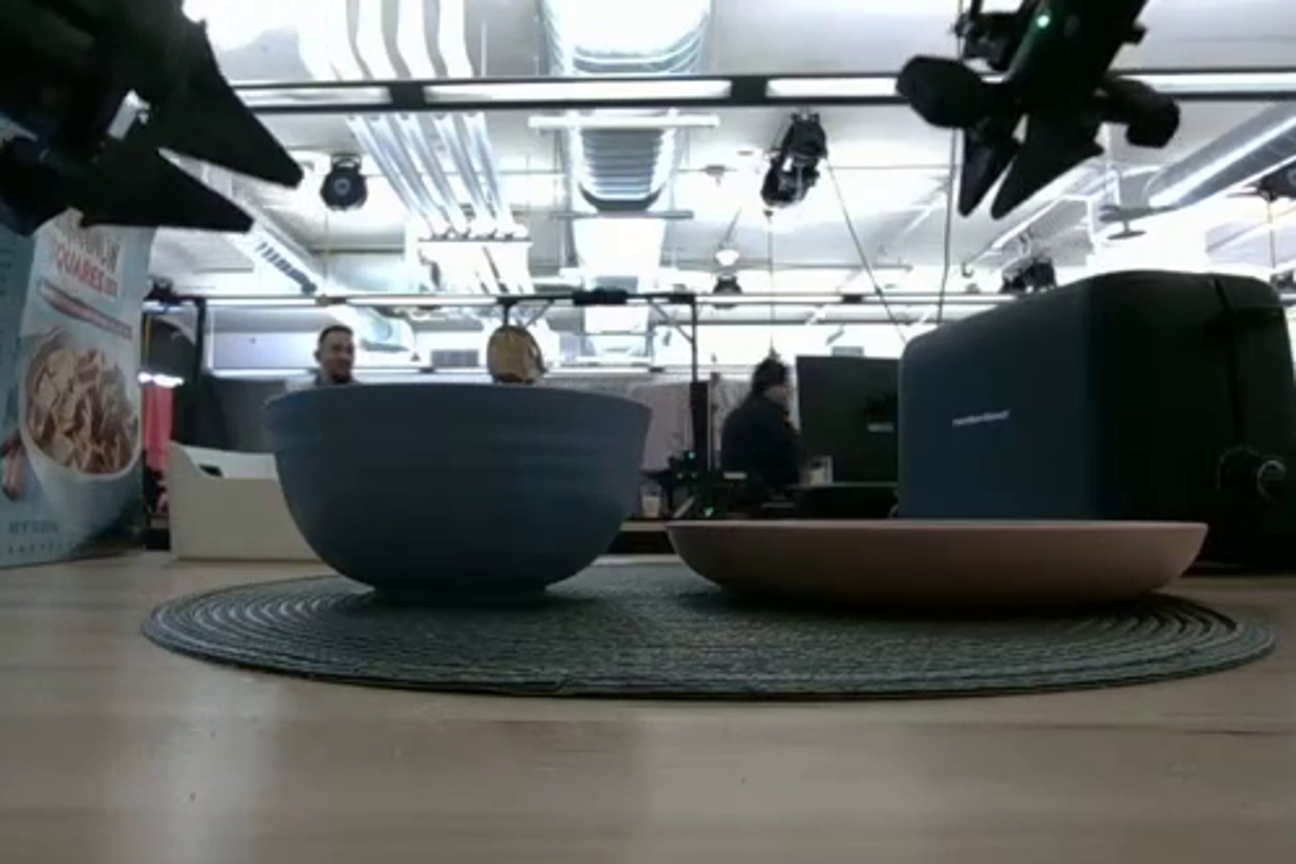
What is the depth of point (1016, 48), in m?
0.562
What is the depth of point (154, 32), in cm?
30.6
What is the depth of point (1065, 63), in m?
0.526
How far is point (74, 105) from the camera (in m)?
0.392
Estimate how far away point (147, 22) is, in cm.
30.4
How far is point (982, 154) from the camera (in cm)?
58.5
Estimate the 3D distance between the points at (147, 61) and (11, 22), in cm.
7.4
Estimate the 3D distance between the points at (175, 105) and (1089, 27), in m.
0.507
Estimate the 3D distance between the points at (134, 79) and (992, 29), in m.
0.526
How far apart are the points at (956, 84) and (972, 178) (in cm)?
9.3
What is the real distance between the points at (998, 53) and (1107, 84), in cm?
8.5
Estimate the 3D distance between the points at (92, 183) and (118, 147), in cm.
2.4
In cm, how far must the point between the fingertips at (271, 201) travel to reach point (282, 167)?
3.4
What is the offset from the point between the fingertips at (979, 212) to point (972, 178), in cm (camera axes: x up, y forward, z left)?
1.7, -2.9, 1.9
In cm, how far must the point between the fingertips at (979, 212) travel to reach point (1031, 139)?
5.8
